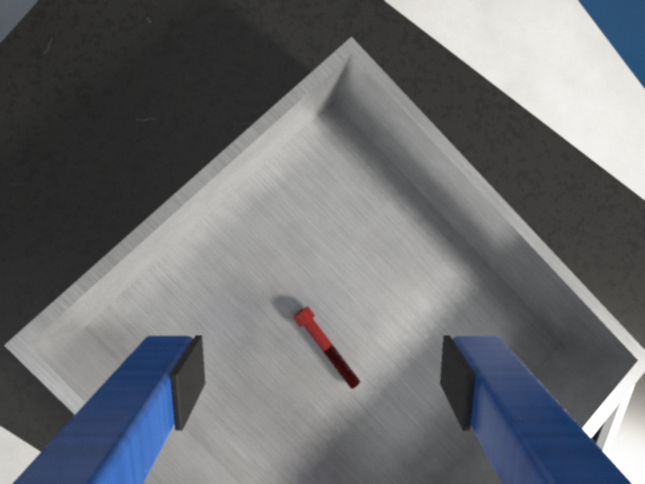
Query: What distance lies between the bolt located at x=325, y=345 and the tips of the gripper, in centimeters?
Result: About 14.5 cm
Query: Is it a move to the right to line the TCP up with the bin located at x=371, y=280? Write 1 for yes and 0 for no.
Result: 1
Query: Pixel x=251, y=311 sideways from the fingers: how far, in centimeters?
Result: Left: 4.4 cm
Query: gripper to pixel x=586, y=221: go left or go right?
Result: Right
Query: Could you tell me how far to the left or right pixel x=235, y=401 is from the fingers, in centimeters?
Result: Left: 5.3 cm
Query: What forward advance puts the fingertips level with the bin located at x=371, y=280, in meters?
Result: About 0.156 m
